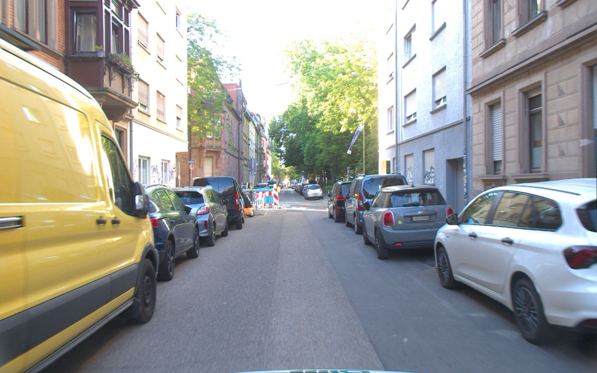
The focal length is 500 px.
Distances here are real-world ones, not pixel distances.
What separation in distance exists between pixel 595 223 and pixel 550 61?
777 centimetres

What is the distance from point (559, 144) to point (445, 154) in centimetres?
771

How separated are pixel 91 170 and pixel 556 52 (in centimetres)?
988

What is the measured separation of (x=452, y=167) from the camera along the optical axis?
18.1 metres

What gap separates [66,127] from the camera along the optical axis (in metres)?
3.85

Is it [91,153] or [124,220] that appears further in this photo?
[124,220]

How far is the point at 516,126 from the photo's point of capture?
12.7m

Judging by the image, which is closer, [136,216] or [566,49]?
[136,216]

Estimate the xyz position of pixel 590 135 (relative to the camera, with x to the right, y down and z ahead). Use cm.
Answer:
(551, -87, 963)

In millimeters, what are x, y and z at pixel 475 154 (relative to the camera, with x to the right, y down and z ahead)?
(5277, -839, 15413)

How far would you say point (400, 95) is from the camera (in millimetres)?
25485

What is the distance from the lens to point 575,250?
442cm

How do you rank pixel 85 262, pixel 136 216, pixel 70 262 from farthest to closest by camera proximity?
pixel 136 216 → pixel 85 262 → pixel 70 262

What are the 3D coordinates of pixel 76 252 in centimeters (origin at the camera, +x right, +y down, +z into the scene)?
(-171, 49, 378)

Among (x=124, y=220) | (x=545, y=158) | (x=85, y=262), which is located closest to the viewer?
(x=85, y=262)

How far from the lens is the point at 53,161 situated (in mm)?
3516

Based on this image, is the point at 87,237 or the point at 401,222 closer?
the point at 87,237

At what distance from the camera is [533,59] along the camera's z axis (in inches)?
447

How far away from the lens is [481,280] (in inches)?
254

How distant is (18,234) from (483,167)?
45.1ft

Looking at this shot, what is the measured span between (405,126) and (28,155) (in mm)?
22441

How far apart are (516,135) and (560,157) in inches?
84.3

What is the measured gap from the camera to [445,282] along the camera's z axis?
25.6 feet
